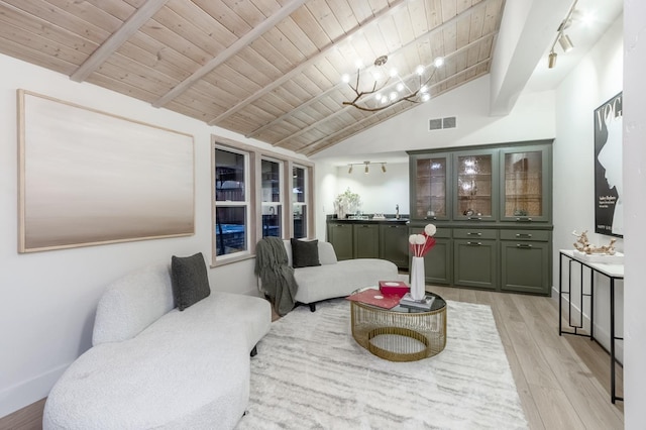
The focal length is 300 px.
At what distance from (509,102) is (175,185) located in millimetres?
4138

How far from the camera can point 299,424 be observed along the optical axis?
5.68 ft

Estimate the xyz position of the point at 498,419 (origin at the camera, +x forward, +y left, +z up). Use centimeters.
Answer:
(177, -104, -121)

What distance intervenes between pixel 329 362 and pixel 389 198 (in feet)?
15.0

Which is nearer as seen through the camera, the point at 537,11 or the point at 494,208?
the point at 537,11

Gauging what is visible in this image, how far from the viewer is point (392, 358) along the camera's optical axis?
7.82 ft

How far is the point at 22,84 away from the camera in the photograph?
6.40 ft

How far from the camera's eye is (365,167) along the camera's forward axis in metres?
6.52

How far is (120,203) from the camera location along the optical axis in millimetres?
2488

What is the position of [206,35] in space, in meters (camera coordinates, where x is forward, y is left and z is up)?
(2.21, 0.86, 1.33)

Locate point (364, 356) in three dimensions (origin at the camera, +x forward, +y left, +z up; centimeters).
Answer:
(247, -35, -117)

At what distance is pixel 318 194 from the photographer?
5.90 metres

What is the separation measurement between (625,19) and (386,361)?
2354 millimetres

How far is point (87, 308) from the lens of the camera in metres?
2.27

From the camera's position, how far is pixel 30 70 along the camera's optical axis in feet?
6.52

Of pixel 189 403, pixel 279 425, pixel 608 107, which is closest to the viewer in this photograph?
pixel 189 403

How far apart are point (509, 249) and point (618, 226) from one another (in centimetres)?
191

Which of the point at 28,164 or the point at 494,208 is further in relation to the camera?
the point at 494,208

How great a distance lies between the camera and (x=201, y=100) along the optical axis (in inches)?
117

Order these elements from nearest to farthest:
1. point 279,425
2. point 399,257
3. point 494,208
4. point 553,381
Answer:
1. point 279,425
2. point 553,381
3. point 494,208
4. point 399,257

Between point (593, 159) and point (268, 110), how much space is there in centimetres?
346

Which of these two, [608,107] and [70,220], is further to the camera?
[608,107]

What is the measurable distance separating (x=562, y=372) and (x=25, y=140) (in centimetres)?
412
